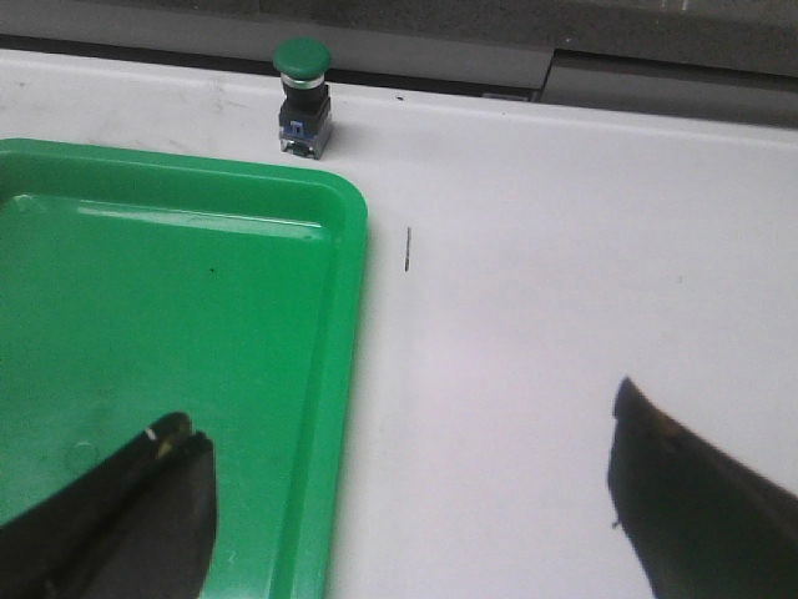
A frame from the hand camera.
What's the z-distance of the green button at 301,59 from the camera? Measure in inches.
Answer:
Looks like 16 inches.
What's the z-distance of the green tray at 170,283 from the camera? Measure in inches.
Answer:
Looks like 15 inches.
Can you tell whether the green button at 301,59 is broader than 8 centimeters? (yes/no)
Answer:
No
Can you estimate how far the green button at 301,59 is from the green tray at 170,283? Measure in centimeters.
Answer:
Approximately 17 centimeters.
